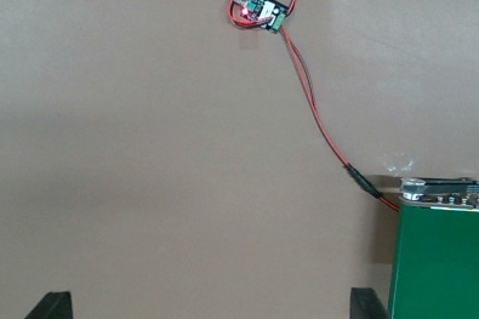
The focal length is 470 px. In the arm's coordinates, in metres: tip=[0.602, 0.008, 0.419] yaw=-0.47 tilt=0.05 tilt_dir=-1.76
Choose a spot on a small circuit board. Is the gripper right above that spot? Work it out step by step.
Small circuit board: pixel (260, 9)
Spot straight below the gripper: (231, 127)
Gap right in the image ~ 0.037 m
Gap up in the image ~ 0.143 m
Image right, in the arm's axes = (cos(yaw), sin(yaw)) = (cos(-0.47), sin(-0.47)) = (0.892, -0.453)
Image up, in the arm's axes = (-sin(yaw), cos(yaw)) = (0.453, 0.892)
Move = gap right * image right + gap up * image up = 0.037 * (0.892, -0.453) + 0.143 * (0.453, 0.892) = (0.098, 0.111) m
Target = tip + move = (0.602, 0.008) + (0.098, 0.111) = (0.700, 0.119) m
Distance to move = sqrt(0.098**2 + 0.111**2) = 0.148 m
Lined up (within 0.02 m)? 0.148 >= 0.02, so no
